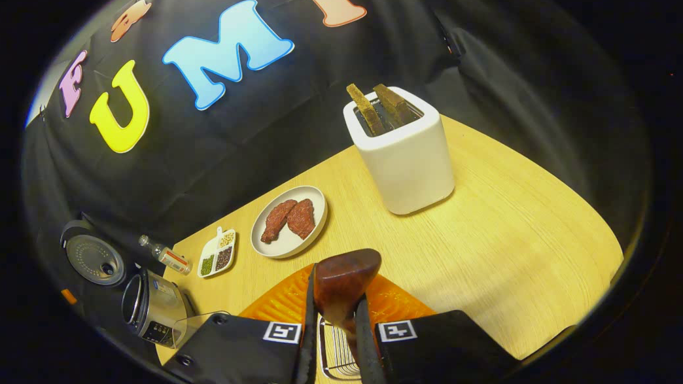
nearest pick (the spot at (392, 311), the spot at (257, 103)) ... spot at (392, 311)
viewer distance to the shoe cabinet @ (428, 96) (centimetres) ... not in view
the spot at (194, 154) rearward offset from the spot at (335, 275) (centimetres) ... 46.3
